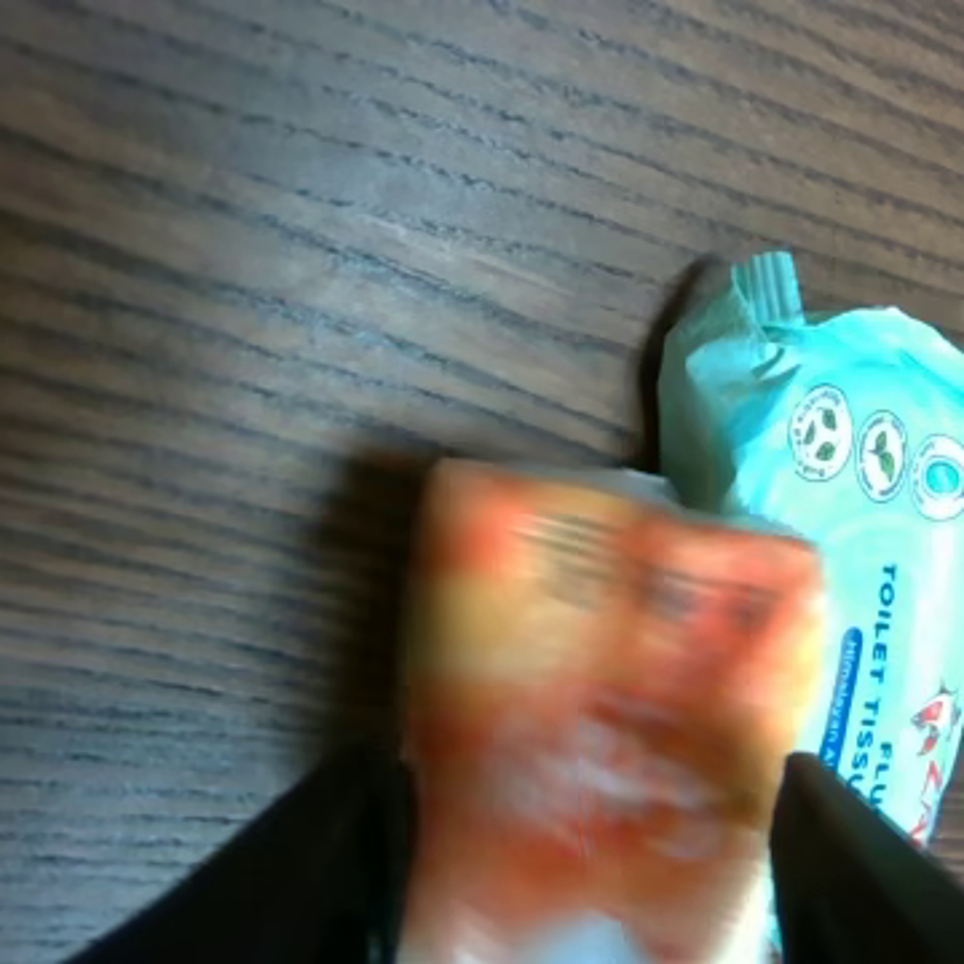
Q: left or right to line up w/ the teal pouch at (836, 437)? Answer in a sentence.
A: To bring the tool in line with the teal pouch at (836, 437), nudge it right.
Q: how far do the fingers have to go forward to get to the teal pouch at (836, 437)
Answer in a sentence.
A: Ignoring sideways offset, the teal pouch at (836, 437) is ahead of the fingertips along the gripper's axis by 5 centimetres.
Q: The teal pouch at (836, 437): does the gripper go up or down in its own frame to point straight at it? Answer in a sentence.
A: In the end effector's frame, the vertical direction toward the teal pouch at (836, 437) is up.
